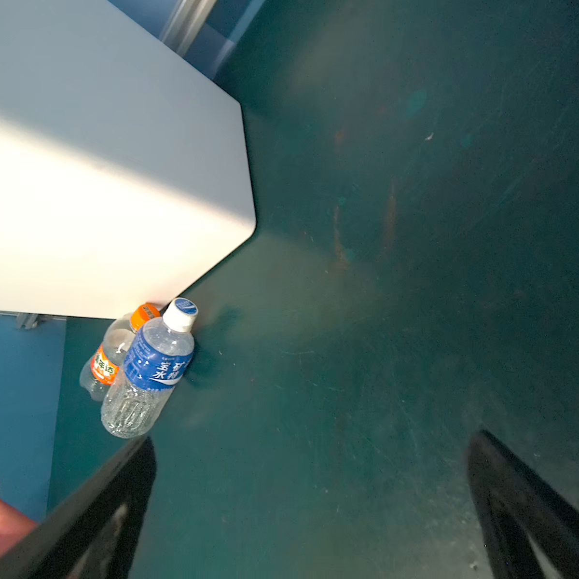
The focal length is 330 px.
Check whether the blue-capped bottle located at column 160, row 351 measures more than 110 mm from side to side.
No
